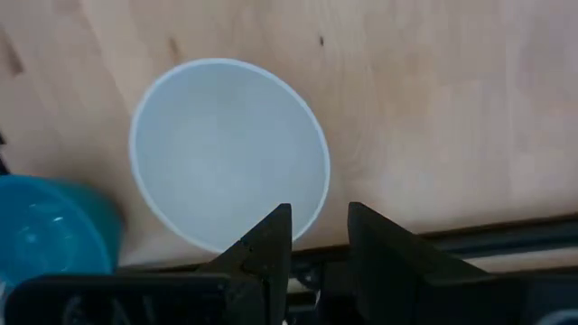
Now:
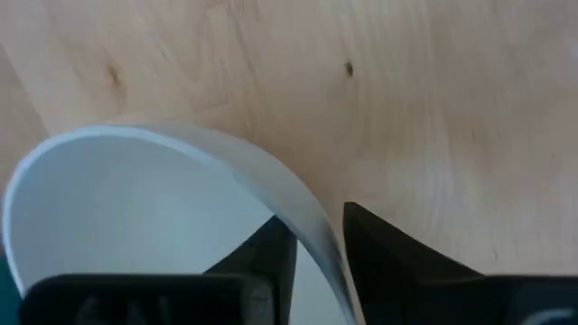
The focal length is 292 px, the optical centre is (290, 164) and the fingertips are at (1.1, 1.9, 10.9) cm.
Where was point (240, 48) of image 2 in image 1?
[259, 25]
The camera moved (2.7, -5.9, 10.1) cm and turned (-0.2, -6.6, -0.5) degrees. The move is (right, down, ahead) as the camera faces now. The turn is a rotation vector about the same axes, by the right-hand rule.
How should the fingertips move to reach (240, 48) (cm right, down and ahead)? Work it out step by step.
In image 1: (259, 25)
Lens distortion: small
With the camera's turn undone = (259, 25) rotated by (0.2, 6.6, 0.5) degrees = (294, 24)
Shift in x = 294 - 240 = 54 px
Pixels from centre = 294 - 290 = 4 px
Depth = (focal length × move right - pixels from centre × move ahead) / shift = (292 × 2.7 - 4 × 10.1) / 54 = (788.4 - 40.4) / 54 = 748 / 54 = 13.9 cm
Right of the camera = (x - centre x) × depth / focal length = (240 - 290) × 13.9 / 292 = -2.4 cm
Down from the camera = (y - centre y) × depth / focal length = (48 - 164) × 13.9 / 292 = -5.5 cm
Offset = (right, down, depth) - fingertips = (-2.4, -5.5, 13.9) - (1.1, 1.9, 10.9) = (-3.5, -7.4, 3.0) cm
Between the fingers? no
